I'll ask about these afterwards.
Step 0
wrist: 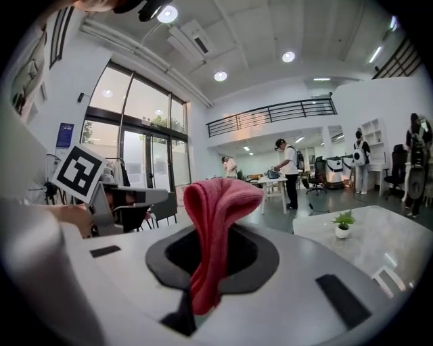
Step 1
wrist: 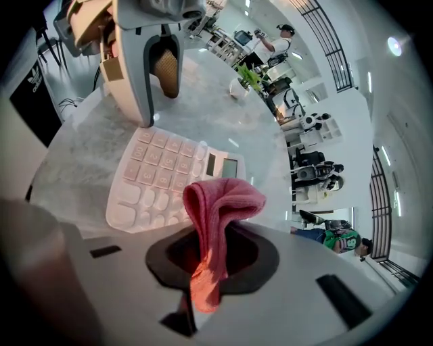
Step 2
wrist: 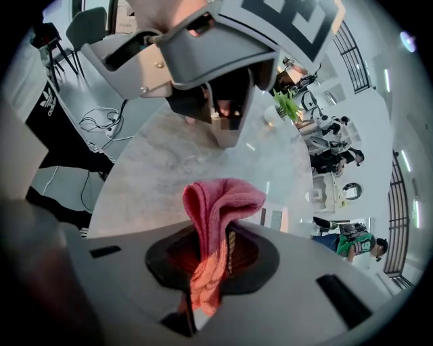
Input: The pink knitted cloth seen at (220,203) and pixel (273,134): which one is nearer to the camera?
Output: The pink knitted cloth seen at (220,203)
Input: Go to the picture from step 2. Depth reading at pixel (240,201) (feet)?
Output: About 0.3 feet
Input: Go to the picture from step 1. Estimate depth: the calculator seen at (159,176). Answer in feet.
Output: About 0.3 feet
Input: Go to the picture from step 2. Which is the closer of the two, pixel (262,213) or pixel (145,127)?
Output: Pixel (145,127)
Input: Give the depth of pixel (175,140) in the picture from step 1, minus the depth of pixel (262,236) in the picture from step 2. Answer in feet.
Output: 0.2 feet
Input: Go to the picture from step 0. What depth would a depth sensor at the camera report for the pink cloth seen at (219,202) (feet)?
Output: About 0.3 feet
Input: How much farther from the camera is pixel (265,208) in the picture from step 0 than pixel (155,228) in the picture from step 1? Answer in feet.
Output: 7.1 feet
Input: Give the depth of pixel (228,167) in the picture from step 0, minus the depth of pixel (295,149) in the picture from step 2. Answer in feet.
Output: 9.8 feet
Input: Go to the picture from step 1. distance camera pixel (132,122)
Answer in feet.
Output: About 0.3 feet
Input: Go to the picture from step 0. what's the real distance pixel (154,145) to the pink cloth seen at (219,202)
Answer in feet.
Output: About 11.0 feet
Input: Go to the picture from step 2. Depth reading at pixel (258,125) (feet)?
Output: About 0.8 feet
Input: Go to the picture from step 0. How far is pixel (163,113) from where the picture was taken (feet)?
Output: About 10.0 feet
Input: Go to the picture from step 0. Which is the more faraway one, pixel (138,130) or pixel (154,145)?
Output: Pixel (154,145)
